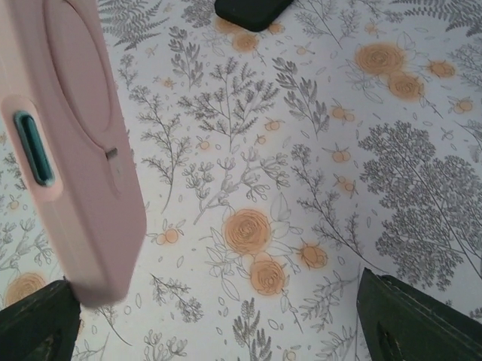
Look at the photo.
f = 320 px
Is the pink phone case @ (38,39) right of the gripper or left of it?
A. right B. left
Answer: B
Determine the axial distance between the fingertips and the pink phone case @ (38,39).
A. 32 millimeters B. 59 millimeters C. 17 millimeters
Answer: C
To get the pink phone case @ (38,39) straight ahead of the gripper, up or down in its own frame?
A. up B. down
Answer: A
